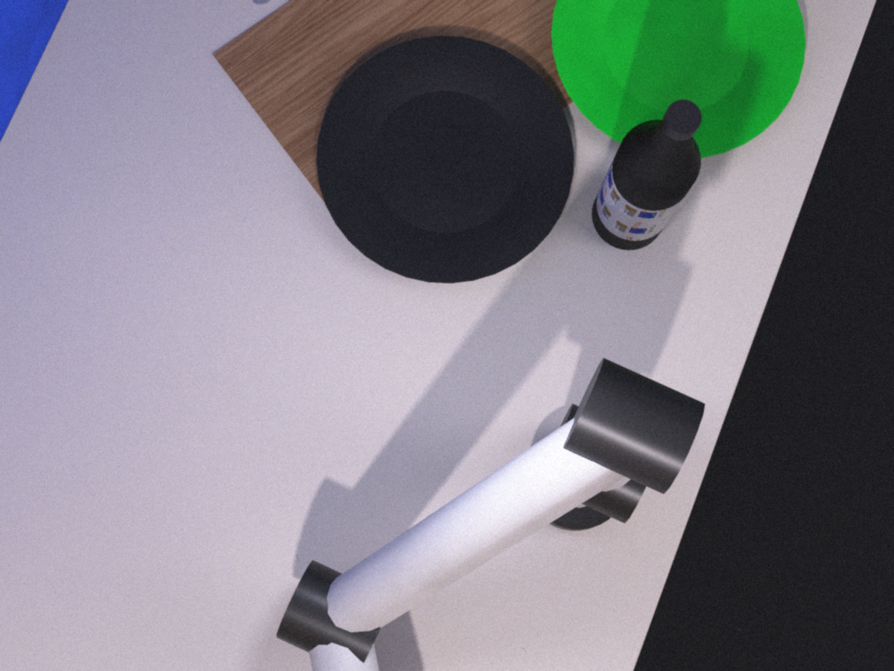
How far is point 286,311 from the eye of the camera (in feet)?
4.65

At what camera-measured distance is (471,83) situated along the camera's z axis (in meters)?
1.46

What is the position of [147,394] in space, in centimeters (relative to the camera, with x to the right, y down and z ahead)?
(-30.1, 5.9, 139.9)

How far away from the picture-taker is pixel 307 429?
1397 millimetres

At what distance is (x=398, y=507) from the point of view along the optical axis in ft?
4.54

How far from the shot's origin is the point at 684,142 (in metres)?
1.17

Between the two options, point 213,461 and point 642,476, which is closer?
point 642,476

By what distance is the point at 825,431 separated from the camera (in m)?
2.32

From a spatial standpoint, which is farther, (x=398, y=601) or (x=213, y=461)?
(x=213, y=461)

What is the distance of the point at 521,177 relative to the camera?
1.44 metres

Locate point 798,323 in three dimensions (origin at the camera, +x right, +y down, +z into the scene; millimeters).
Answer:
(593, -21, 2354)

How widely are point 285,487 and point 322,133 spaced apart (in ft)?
1.19

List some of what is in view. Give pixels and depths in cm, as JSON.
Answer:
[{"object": "bottle", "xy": [649, 178], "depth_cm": 123.6}]

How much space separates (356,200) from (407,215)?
0.177 feet

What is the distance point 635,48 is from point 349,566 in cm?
61.5

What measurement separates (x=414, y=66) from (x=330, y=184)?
0.15m

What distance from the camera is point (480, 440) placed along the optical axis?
139.9 centimetres
